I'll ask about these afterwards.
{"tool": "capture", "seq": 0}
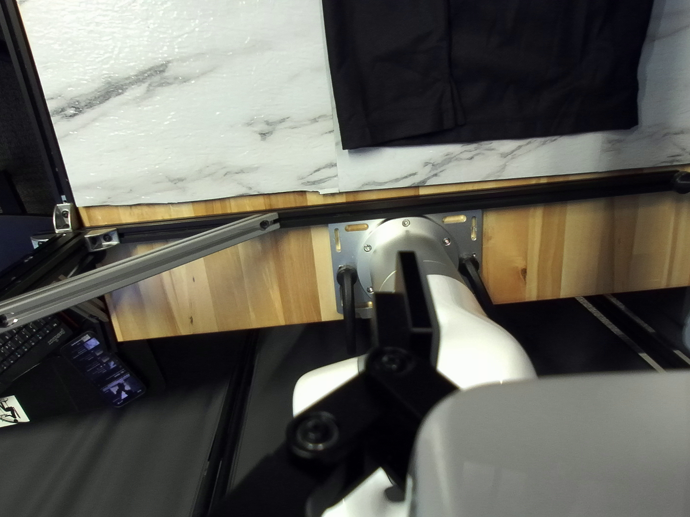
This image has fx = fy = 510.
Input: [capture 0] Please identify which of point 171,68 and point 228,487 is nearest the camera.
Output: Point 171,68.
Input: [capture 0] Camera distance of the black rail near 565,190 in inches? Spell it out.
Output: Twenty-three inches.
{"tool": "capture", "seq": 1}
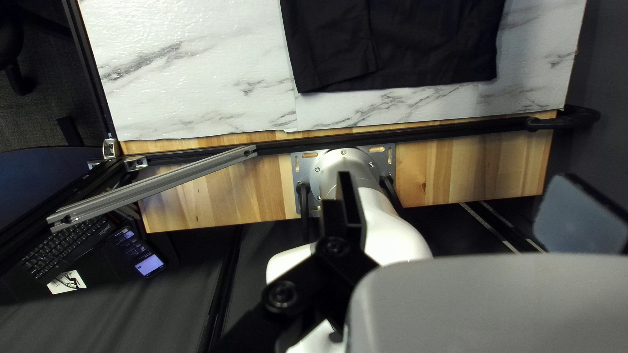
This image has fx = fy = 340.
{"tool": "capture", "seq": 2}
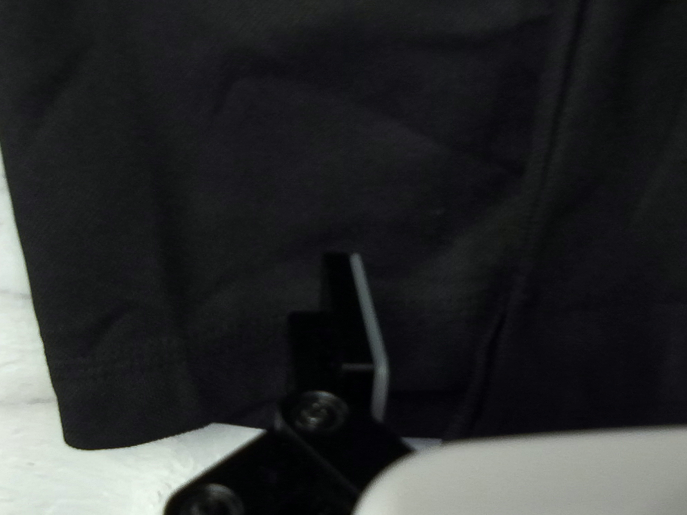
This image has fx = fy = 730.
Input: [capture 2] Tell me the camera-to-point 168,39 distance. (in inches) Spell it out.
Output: Six inches.
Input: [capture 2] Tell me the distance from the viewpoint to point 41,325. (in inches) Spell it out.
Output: Seven inches.
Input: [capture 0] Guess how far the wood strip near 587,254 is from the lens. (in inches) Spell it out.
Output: Twenty-five inches.
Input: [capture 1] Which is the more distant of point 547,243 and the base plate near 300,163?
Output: The base plate near 300,163.
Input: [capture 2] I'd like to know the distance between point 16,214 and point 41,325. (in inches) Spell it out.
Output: One inch.
